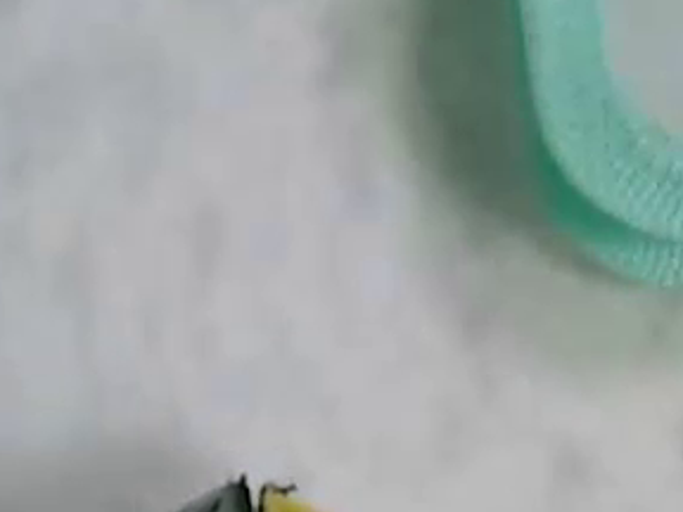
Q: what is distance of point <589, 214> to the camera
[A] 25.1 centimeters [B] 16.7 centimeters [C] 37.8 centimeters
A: [B] 16.7 centimeters
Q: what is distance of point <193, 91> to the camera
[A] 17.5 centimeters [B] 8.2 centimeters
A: [A] 17.5 centimeters
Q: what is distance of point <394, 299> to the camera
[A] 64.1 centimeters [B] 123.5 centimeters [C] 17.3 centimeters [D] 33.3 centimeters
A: [C] 17.3 centimeters
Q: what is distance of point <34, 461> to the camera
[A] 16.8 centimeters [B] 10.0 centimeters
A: [A] 16.8 centimeters
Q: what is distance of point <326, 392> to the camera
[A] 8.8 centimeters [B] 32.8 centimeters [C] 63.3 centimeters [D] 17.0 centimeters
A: [D] 17.0 centimeters
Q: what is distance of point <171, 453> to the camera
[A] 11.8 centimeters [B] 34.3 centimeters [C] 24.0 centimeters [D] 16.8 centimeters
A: [D] 16.8 centimeters
